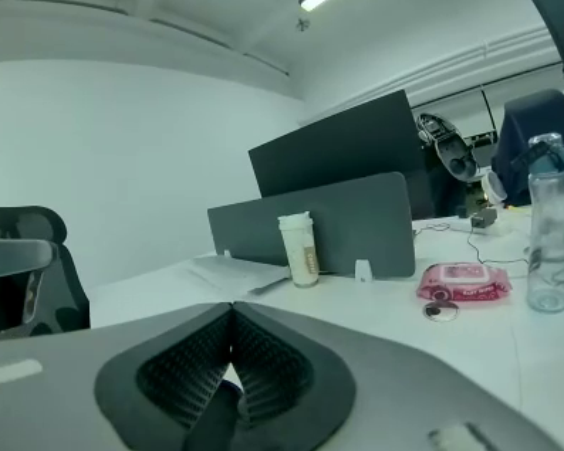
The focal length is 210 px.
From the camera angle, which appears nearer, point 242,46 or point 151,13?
point 151,13

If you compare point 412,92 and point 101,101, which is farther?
point 412,92

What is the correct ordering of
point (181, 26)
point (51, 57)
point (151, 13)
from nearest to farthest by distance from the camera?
point (51, 57) < point (151, 13) < point (181, 26)

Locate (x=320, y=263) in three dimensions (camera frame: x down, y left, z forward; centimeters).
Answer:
(10.7, -11.0, 62.4)

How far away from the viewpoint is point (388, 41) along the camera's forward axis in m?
2.216

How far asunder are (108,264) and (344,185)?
1583 mm

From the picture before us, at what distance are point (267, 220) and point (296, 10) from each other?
2992 mm

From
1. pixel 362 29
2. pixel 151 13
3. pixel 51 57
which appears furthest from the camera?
pixel 362 29

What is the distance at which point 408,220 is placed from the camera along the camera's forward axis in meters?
0.449

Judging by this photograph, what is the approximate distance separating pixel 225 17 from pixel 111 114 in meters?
2.117

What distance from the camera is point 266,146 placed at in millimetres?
799

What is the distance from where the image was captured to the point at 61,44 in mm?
829

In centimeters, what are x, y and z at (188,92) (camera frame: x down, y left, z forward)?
(-138.9, 93.5, 181.2)

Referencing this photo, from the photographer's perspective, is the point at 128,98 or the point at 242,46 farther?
the point at 242,46

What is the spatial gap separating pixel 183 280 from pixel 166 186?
1.130m

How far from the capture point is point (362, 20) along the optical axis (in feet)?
7.476

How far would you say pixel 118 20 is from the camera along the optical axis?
1205 mm

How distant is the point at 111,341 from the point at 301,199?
1.887 feet

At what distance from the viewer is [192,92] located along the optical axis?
1.848 m

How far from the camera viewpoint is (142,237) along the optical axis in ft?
4.611

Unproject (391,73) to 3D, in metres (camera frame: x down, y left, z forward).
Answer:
(-1.937, -1.557, 2.368)

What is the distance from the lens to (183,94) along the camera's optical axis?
1772 mm

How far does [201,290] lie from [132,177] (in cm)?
128.3
